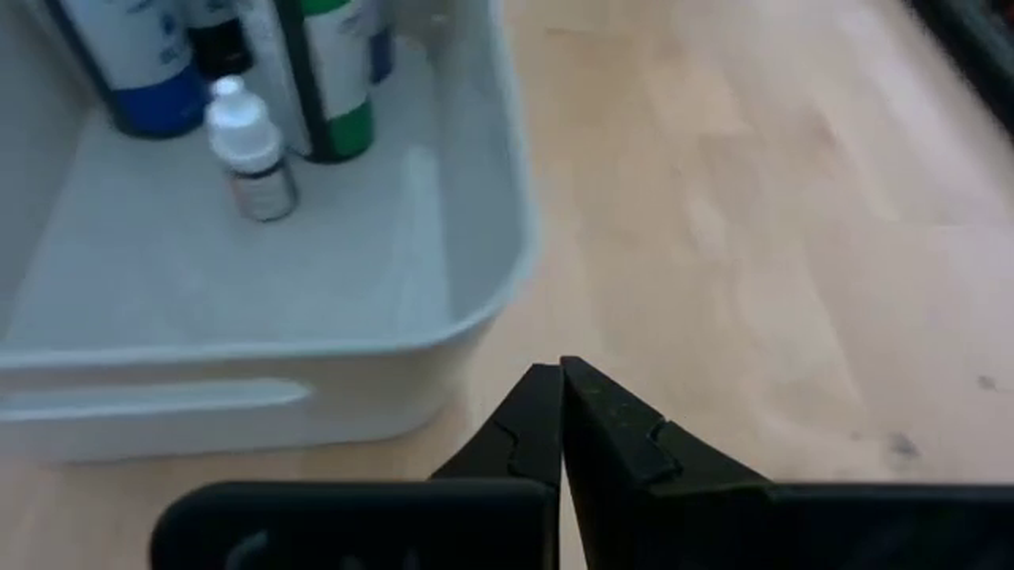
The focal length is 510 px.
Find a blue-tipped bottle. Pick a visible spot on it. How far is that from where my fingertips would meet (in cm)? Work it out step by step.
Where the fingertips would meet: at (559, 374), depth: about 10.9 cm
Blue-tipped bottle: at (124, 34), depth: about 14.3 cm
Ahead = object depth - fingertip depth = 14.3 - 10.9 = 3.4 cm
Right of the fingertips: about -11.9 cm
Down from the fingertips: about -9.0 cm
Total distance = sqrt(ahead^2 + right^2 + down^2) = sqrt(3.4^2 + (-11.9)^2 + (-9.0)^2) = 15.3 cm
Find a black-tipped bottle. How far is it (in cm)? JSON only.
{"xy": [224, 57], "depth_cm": 18.3}
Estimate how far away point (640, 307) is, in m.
0.18
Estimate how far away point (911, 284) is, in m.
0.21
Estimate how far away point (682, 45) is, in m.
0.27
